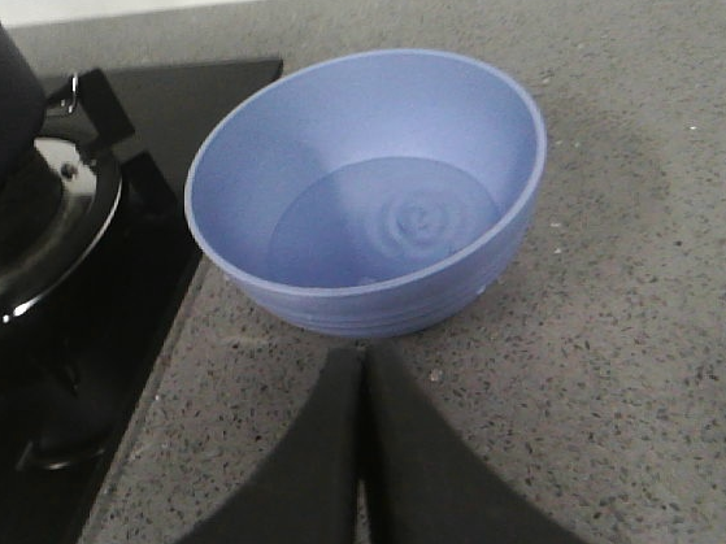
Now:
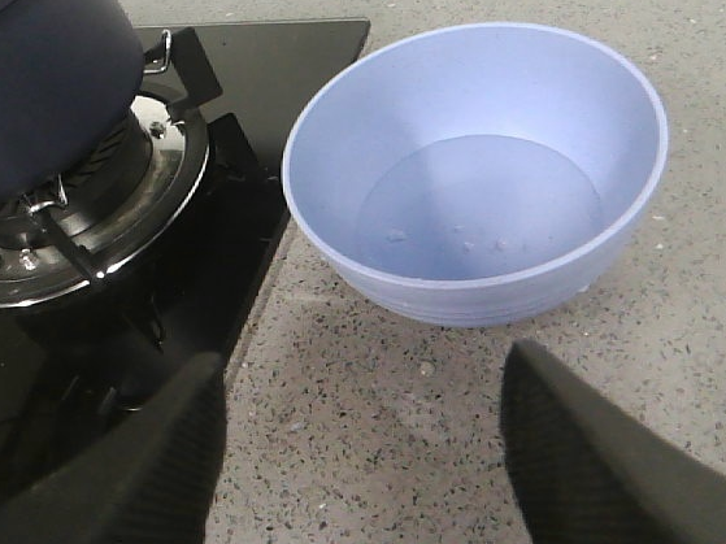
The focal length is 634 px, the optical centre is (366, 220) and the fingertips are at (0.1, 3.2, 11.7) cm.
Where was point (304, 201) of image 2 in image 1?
[208, 226]
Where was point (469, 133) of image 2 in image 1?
[376, 156]
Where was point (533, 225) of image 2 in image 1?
[435, 235]
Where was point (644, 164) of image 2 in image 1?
[528, 169]
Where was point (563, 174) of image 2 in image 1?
[463, 188]
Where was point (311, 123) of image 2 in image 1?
[214, 152]
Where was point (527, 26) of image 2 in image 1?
[420, 52]
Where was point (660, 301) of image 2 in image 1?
[560, 302]
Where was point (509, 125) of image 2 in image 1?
[413, 147]
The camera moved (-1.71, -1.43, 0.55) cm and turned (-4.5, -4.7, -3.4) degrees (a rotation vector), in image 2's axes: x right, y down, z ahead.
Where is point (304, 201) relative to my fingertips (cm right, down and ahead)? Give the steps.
Same point in image 1: (208, 226)
Lens distortion: small
Without the rotation = (208, 226) rotated by (4.5, 4.7, 3.4) degrees = (263, 169)
Parallax in x = 263 − 304 = -41 px
Pixels from centre = 263 − 366 = -103 px
Depth = (focal length × move right − pixels from centre × move ahead) ÷ parallax = (634 × (-1.71) − (-103) × 0.55) ÷ (-41) = (-1084.14 − (-56.65)) ÷ (-41) = -1027.49 ÷ (-41) = 25.1 cm
Right of the camera = (x − centre x) × depth ÷ focal length = (304 − 366) × 25.1 ÷ 634 = -2.5 cm
Down from the camera = (y − centre y) × depth ÷ focal length = (201 − 220) × 25.1 ÷ 634 = -0.8 cm
Offset = (right, down, depth) − fingertips = (-2.5, -0.8, 25.1) − (0.1, 3.2, 11.7) = (-2.6, -4.0, 13.4) cm
Would closing now pinch that exact spot? no
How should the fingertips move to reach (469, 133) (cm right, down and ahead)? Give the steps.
Same point in image 1: (376, 156)
Lens distortion: small
Without the rotation = (376, 156) rotated by (4.5, 4.7, 3.4) degrees = (434, 107)
Parallax in x = 434 − 469 = -35 px
Pixels from centre = 434 − 366 = 68 px
Depth = (focal length × move right − pixels from centre × move ahead) ÷ parallax = (634 × (-1.71) − 68 × 0.55) ÷ (-35) = (-1084.14 − 37.4) ÷ (-35) = -1121.54 ÷ (-35) = 32.0 cm
Right of the camera = (x − centre x) × depth ÷ focal length = (469 − 366) × 32.0 ÷ 634 = 5.2 cm
Down from the camera = (y − centre y) × depth ÷ focal length = (133 − 220) × 32.0 ÷ 634 = -4.4 cm
Offset = (right, down, depth) − fingertips = (5.2, -4.4, 32.0) − (0.1, 3.2, 11.7) = (5.1, -7.6, 20.3) cm
Would closing now pinch that exact spot? no
